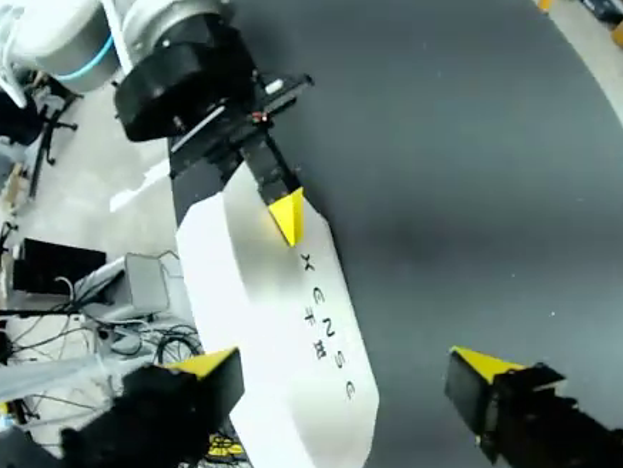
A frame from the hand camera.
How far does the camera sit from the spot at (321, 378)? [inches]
7.5 inches.
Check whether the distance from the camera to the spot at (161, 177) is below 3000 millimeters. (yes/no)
Yes.
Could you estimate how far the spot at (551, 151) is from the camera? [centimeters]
28.3 centimeters.
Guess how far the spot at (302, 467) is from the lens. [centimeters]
14.1 centimeters.
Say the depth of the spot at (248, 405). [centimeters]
16.0 centimeters.
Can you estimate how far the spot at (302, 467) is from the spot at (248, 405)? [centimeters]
5.1 centimeters.
